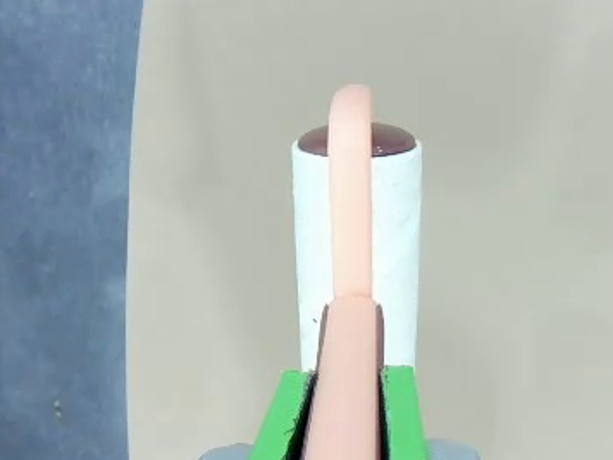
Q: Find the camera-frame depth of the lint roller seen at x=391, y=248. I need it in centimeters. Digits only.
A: 19
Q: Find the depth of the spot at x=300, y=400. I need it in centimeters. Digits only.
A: 14
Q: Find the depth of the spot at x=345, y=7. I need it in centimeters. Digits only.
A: 35
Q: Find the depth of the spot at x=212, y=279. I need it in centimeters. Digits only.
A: 39
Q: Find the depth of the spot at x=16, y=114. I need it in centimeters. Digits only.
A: 136
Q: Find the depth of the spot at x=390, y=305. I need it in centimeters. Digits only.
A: 20
